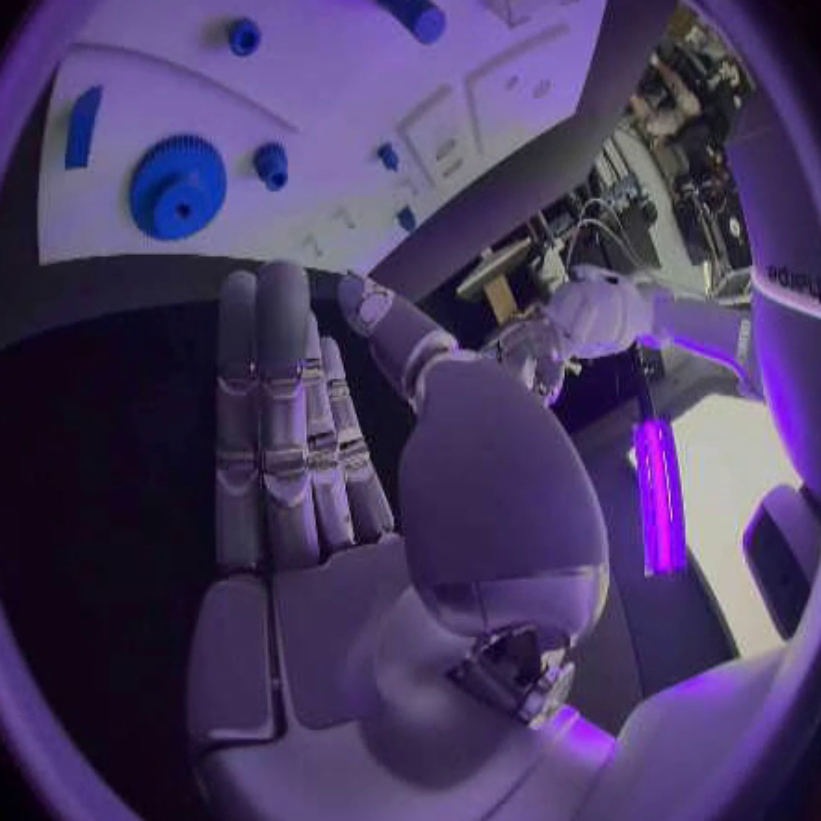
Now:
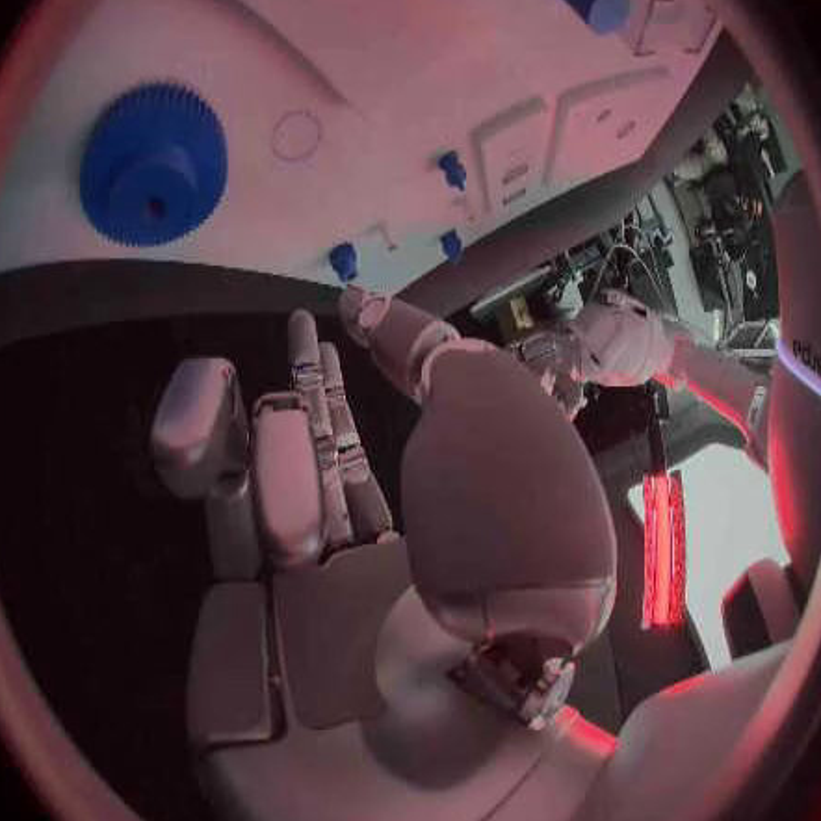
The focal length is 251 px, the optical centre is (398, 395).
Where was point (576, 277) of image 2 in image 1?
[556, 245]
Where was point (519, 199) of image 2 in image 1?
[458, 171]
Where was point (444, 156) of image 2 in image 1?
[381, 149]
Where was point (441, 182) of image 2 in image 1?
[381, 168]
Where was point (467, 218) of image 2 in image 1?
[413, 194]
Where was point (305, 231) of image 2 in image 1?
[283, 221]
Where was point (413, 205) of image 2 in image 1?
[365, 190]
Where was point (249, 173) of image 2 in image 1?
[241, 184]
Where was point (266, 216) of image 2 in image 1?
[254, 213]
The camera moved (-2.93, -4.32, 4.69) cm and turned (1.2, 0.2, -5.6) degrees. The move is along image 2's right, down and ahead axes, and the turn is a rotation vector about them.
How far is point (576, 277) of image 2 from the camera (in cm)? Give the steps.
Match in image 1: (556, 245)
Lens distortion: too large to triangulate
Depth by eye ≈ 112.9 cm
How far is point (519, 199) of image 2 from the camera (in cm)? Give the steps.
Match in image 1: (458, 171)
Lens distortion: too large to triangulate
Depth by eye ≈ 21.1 cm
